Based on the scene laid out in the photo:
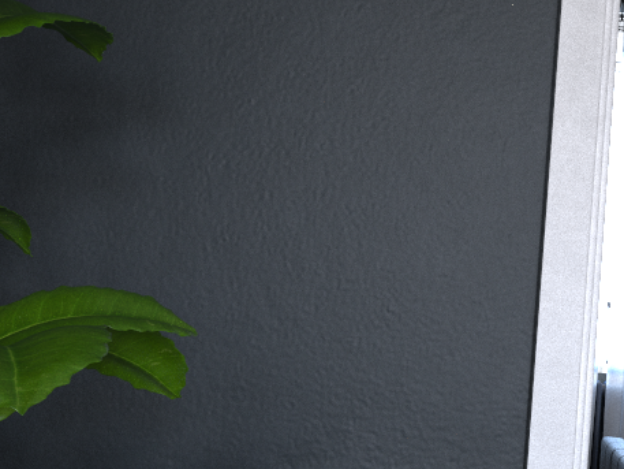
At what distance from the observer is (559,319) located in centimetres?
202

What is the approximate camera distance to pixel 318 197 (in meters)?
2.11

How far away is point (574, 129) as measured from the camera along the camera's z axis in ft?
6.65

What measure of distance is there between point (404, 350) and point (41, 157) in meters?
0.71

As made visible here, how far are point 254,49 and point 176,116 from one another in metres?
0.18

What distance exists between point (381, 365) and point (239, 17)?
0.66m

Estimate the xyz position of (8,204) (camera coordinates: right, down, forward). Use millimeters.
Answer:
(-520, -54, 2174)

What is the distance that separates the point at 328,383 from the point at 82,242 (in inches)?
19.3

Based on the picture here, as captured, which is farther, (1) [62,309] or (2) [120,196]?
(2) [120,196]

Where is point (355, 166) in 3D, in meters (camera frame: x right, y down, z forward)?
(0.08, -0.12, 2.11)

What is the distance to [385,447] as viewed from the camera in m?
2.09

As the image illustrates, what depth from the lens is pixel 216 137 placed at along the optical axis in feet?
7.00

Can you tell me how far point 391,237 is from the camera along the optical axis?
2.10 m

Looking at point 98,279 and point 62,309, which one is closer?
point 62,309

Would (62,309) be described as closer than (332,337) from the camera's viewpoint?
Yes

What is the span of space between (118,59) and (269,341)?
56 cm

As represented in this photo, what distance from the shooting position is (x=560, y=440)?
2016 mm

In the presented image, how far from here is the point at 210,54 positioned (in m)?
2.14

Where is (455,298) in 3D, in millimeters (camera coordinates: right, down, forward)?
(247, 111, 2080)

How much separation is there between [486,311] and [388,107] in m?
0.39

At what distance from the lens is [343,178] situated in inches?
83.0
